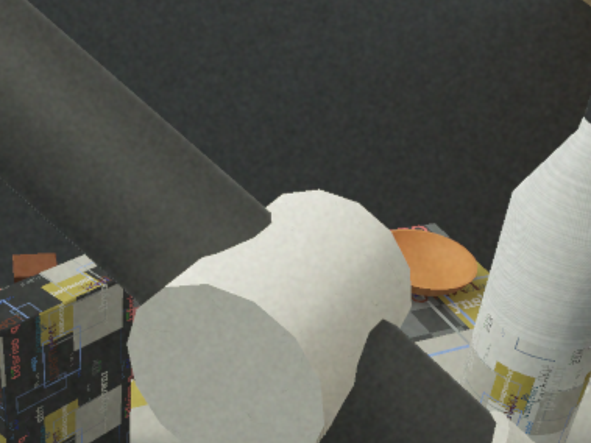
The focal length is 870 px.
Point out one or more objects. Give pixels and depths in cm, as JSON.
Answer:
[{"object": "box", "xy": [47, 389], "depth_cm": 53.4}, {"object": "bowl", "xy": [435, 262], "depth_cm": 91.0}, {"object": "bottle", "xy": [559, 276], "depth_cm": 51.9}]

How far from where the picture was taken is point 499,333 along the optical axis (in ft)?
1.841

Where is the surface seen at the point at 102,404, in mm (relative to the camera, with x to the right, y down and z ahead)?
(-125, 120, 580)

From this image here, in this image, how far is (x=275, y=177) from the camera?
2699 mm

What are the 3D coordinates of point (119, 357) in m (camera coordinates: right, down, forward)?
(-0.112, 0.088, 0.574)

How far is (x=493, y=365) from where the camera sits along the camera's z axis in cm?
57.2

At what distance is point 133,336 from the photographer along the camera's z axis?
24.9cm

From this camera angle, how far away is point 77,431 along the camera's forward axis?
1.874 ft

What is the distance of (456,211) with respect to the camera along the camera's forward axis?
2.653m

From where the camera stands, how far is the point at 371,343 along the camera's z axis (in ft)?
0.823

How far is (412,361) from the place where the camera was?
25.6 centimetres
